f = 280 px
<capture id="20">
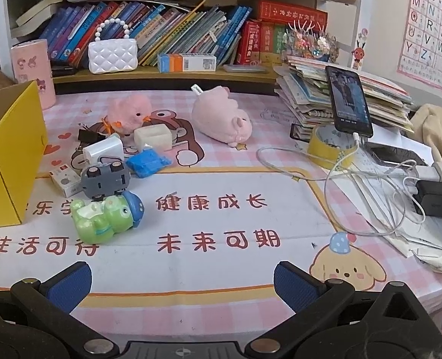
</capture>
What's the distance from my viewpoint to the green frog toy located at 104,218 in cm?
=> around 27 cm
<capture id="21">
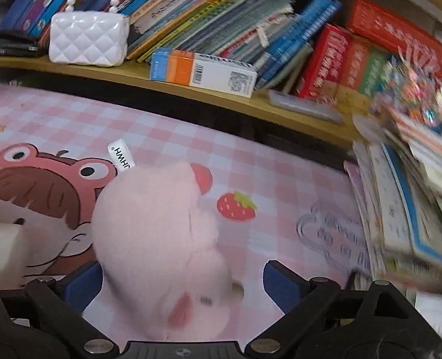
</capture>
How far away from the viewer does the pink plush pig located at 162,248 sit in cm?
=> around 11 cm
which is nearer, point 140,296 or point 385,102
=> point 140,296
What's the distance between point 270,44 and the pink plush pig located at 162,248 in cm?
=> around 38 cm
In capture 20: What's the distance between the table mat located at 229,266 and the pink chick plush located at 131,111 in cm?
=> around 27 cm
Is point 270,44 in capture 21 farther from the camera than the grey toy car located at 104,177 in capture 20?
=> yes
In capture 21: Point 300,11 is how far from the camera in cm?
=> around 38 cm
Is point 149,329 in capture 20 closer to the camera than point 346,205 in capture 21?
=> yes
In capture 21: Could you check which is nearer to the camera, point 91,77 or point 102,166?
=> point 102,166
